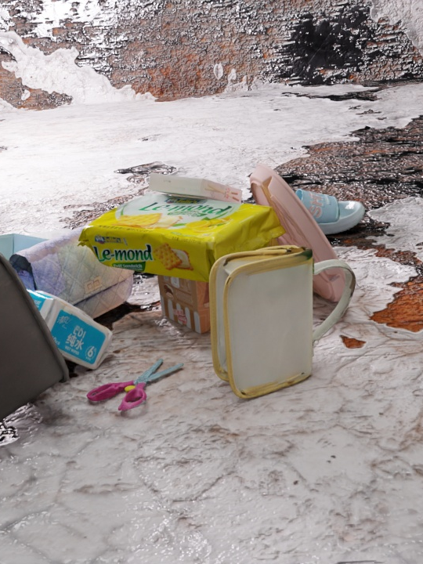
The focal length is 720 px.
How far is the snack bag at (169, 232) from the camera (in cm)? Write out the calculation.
Edge pixels: (85, 227), (266, 246)
Actual size ≈ 24.4 cm
Size in pixels = √((266 - 85)² + (246 - 227)²) = 182 px
Depth = focal length × actual size / size in pixels = 720 × 24.4 / 182 = 96.5 cm
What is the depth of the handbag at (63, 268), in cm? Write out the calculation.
Edge pixels: (35, 244), (114, 308)
Actual size ≈ 14.7 cm
Size in pixels = √((114 - 35)² + (308 - 244)²) = 102 px
Depth = focal length × actual size / size in pixels = 720 × 14.7 / 102 = 103.8 cm
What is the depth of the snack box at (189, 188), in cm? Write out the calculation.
Edge pixels: (148, 182), (241, 193)
Actual size ≈ 14.0 cm
Size in pixels = √((241 - 148)² + (193 - 182)²) = 94 px
Depth = focal length × actual size / size in pixels = 720 × 14.0 / 94 = 107.2 cm
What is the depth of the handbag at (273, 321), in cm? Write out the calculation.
Edge pixels: (275, 245), (275, 391)
Actual size ≈ 17.0 cm
Size in pixels = 391 - 245 = 146 px
Depth = focal length × actual size / size in pixels = 720 × 17.0 / 146 = 83.8 cm
